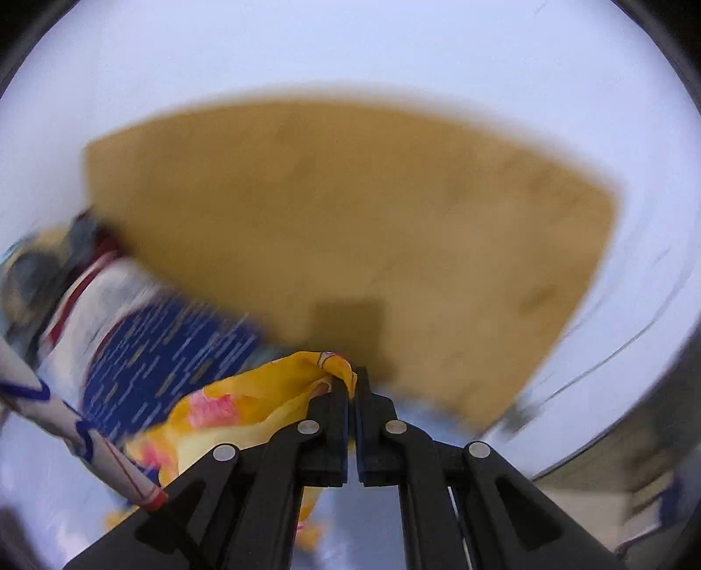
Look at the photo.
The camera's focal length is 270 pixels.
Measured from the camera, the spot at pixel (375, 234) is 24.1 cm away.
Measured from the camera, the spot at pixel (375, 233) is 24.1 cm away.
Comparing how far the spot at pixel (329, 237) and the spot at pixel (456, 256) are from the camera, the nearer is the spot at pixel (456, 256).
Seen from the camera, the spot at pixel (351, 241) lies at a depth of 25.5 cm.
